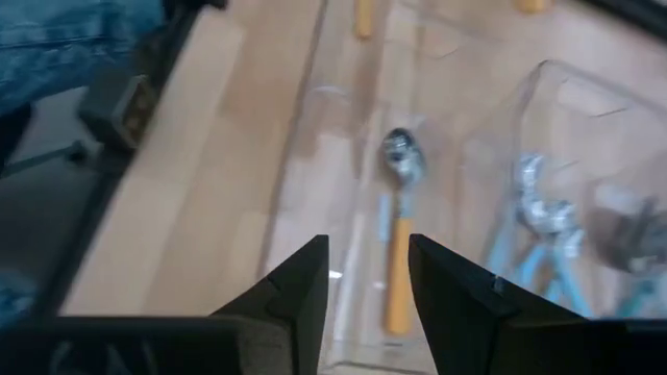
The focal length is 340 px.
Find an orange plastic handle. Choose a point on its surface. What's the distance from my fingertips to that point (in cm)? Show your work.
Where the fingertips would meet: at (368, 246), depth ≈ 10.9 cm
Orange plastic handle: at (399, 295), depth ≈ 27.3 cm
Ahead = object depth − fingertip depth = 27.3 − 10.9 = 16.4 cm
Right of the fingertips ≈ 4.1 cm
Down from the fingertips ≈ 6.8 cm
Total distance = √(ahead² + right² + down²) = √(16.4² + 4.1² + 6.8²) = 18.2 cm
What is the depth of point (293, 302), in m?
0.063
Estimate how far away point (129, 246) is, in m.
0.240
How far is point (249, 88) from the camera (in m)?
0.305
